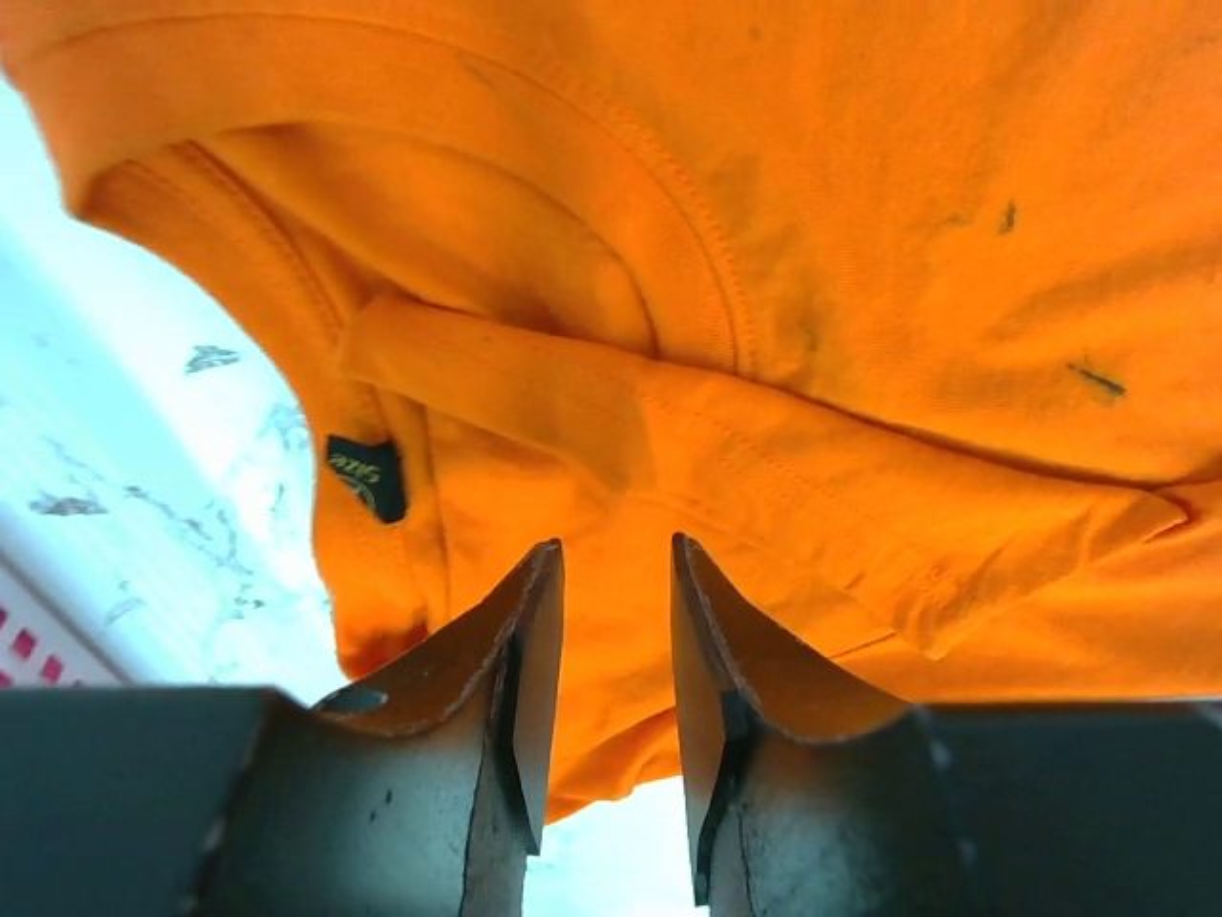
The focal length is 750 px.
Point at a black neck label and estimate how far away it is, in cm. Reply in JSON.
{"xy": [371, 469], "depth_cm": 15.5}
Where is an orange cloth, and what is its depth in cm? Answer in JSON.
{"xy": [833, 287], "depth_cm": 14.8}
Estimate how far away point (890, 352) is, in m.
0.16
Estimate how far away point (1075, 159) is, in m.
0.13
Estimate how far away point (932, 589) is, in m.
0.18
